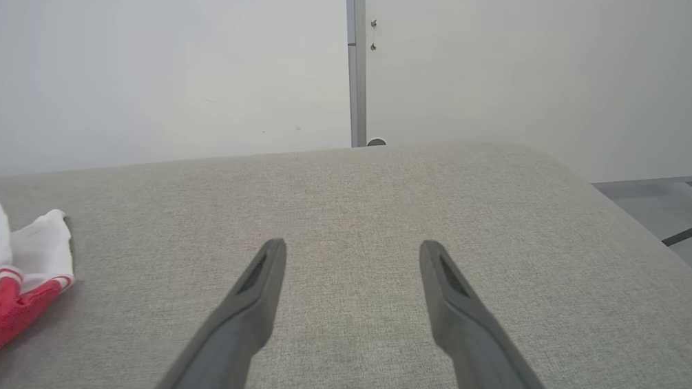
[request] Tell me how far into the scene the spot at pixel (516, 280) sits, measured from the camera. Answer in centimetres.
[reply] From where the picture was taken, the spot at pixel (516, 280) is about 25 centimetres away.
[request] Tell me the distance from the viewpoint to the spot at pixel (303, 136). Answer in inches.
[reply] The spot at pixel (303, 136) sits 25 inches from the camera.
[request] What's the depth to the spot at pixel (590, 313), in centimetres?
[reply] The camera sees the spot at pixel (590, 313) at a depth of 23 centimetres.
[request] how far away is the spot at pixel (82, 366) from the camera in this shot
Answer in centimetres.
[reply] From where the picture was taken, the spot at pixel (82, 366) is about 20 centimetres away.
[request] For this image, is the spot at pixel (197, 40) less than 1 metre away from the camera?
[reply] yes
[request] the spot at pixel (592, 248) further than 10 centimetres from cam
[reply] yes
